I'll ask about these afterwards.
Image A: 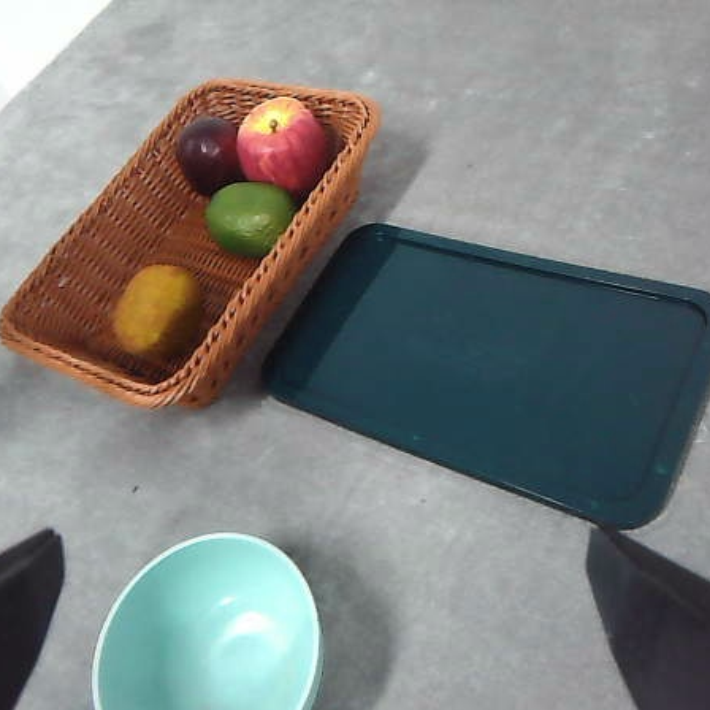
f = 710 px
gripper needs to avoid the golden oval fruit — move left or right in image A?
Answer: Right
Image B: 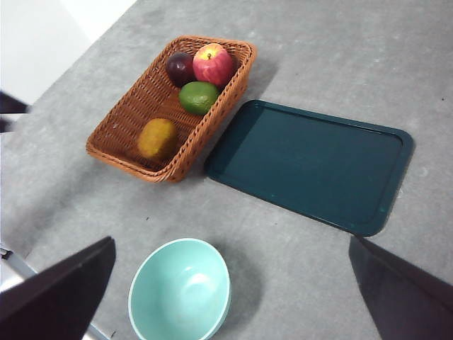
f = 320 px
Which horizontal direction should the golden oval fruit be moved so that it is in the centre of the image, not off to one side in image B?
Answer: Right
